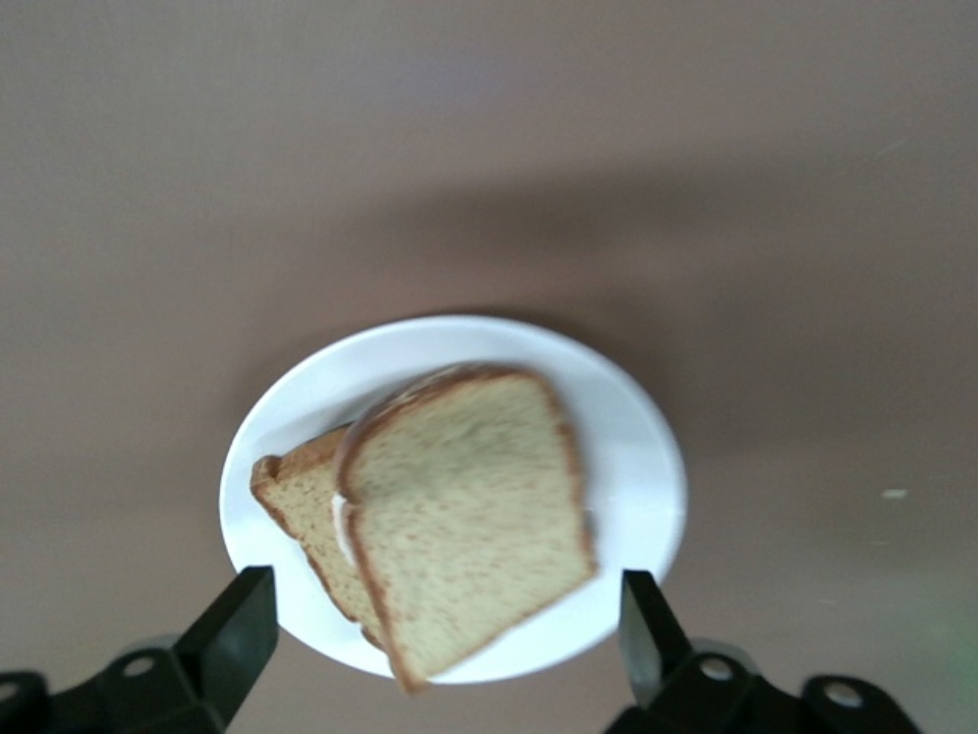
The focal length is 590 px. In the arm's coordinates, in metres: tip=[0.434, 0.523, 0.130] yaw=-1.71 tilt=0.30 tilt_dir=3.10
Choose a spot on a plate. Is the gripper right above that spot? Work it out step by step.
Plate: at (636, 480)
Going straight down, the gripper lands at: (457, 420)
Offset right in the image ≈ 0.085 m
Offset up in the image ≈ -0.048 m
Image right, in the arm's axes = (cos(yaw), sin(yaw)) = (cos(-1.71), sin(-1.71)) = (-0.139, -0.990)
Image up, in the arm's axes = (-sin(yaw), cos(yaw)) = (0.990, -0.139)
Move = offset right × image right + offset up × image up = 0.085 × (-0.139, -0.990) + (-0.048) × (0.990, -0.139) = (-0.059, -0.077) m
Target = tip + move = (0.434, 0.523) + (-0.059, -0.077) = (0.375, 0.446) m
Distance to move = √((-0.059)² + (-0.077)²) = 0.097 m
Lined up (within 0.02 m)? 0.097 ≥ 0.02, so no
